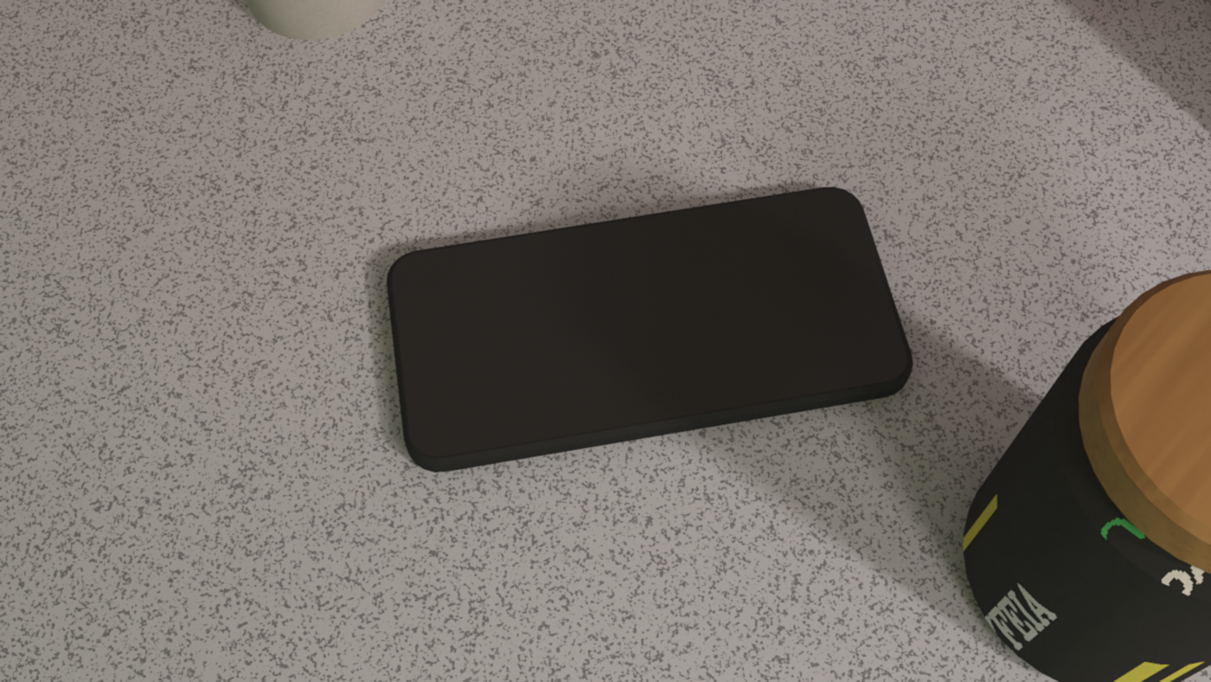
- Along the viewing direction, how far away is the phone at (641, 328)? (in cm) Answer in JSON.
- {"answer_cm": 36.1}
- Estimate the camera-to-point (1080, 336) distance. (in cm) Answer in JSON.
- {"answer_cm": 36.7}
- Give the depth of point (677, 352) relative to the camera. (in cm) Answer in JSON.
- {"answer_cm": 35.7}
